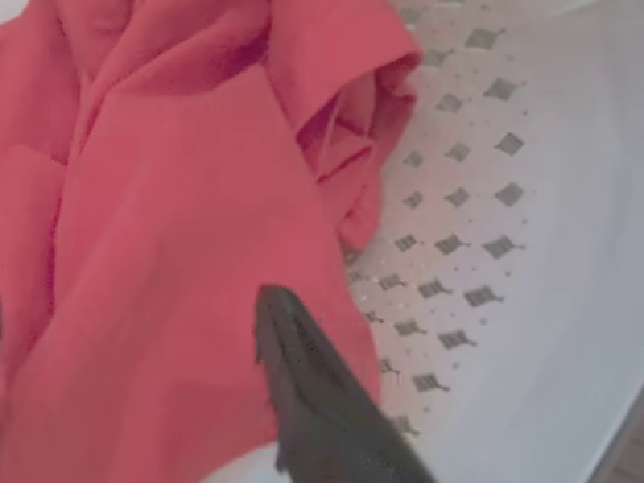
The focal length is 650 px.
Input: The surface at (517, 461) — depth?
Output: 14.4 cm
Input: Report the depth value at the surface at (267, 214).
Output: 13.1 cm
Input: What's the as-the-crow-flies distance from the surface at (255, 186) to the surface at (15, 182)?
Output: 5.1 cm
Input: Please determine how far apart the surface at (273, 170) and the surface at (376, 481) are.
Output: 7.3 cm
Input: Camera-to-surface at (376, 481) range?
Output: 7.7 cm
